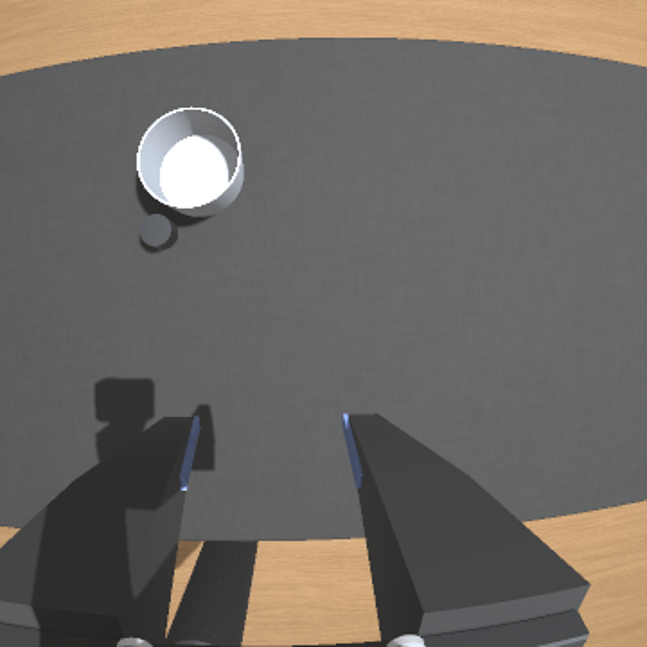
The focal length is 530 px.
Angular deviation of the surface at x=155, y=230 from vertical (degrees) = 90
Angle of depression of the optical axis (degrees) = 87
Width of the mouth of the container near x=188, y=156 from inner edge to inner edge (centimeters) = 8.7
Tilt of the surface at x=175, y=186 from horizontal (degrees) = 1
